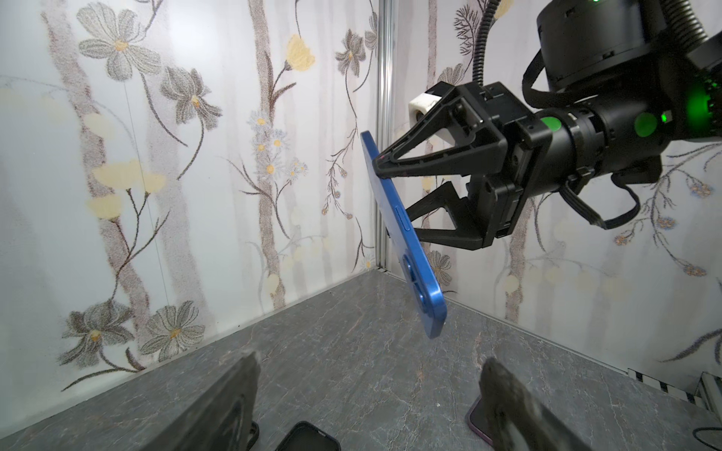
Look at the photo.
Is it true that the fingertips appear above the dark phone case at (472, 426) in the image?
Yes.
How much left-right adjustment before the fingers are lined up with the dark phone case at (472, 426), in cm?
The off-center distance of the dark phone case at (472, 426) from the gripper centerline is 14.5 cm to the right.
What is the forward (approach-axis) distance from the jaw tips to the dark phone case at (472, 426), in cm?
Counting only the direction the gripper points, the dark phone case at (472, 426) is ahead of the jaw tips by 13.0 cm.
